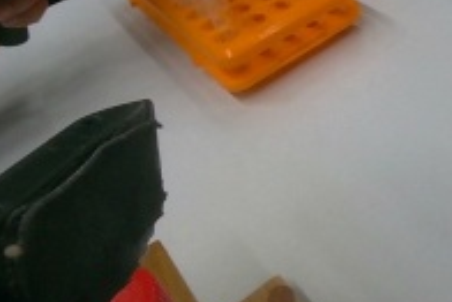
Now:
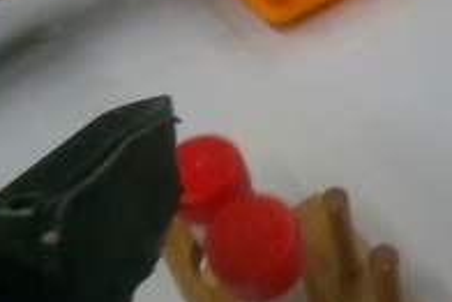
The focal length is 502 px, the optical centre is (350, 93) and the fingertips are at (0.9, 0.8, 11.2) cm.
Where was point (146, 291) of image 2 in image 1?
out of view
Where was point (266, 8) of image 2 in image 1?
[226, 77]
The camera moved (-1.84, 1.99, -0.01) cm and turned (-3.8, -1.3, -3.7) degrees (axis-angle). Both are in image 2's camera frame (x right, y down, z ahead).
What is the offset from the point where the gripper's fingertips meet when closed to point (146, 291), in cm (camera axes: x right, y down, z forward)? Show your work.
Match in image 1: out of view, so can't triangulate
Estimated depth: about 24.1 cm
Right of the camera = (x - centre x) * depth / focal length = (146 - 350) * 24.1 / 502 = -9.8 cm
Down from the camera = (y - centre y) * depth / focal length = (291 - 93) * 24.1 / 502 = 9.5 cm
Offset = (right, down, depth) - fingertips = (-9.8, 9.5, 24.1) - (0.9, 0.8, 11.2) = (-10.7, 8.7, 12.9) cm
Is that point where the fingertips would close? no
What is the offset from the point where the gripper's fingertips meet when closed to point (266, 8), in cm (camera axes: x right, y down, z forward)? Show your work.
Match in image 1: (226, 77)
Lens distortion: small
Without the rotation = (226, 77) rotated by (3.8, 1.3, 3.7) degrees = (240, 36)
Parallax in y = 36 - 8 = 28 px
Pixels from centre = 36 - 93 = -57 px
Depth = (focal length * move down - pixels from centre * move ahead) / parallax = (502 * 1.99 - (-57) * (-0.01)) / 28 = (998.98 - 0.57) / 28 = 998.41 / 28 = 35.7 cm
Right of the camera = (x - centre x) * depth / focal length = (266 - 350) * 35.7 / 502 = -6.0 cm
Down from the camera = (y - centre y) * depth / focal length = (8 - 93) * 35.7 / 502 = -6.0 cm
Offset = (right, down, depth) - fingertips = (-6.0, -6.0, 35.7) - (0.9, 0.8, 11.2) = (-6.9, -6.8, 24.5) cm
Is that point where the fingertips would close? no
